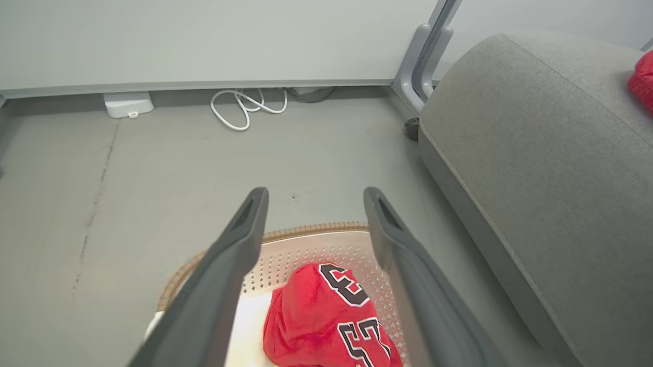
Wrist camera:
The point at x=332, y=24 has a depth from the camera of 551 millimetres.
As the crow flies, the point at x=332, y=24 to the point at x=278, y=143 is 292 millimetres.
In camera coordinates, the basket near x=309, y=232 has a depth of 315 millimetres.
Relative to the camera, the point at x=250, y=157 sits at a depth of 561 millimetres.
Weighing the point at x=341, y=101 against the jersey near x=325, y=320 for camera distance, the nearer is the jersey near x=325, y=320.
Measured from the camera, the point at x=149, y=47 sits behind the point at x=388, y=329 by 110 millimetres.
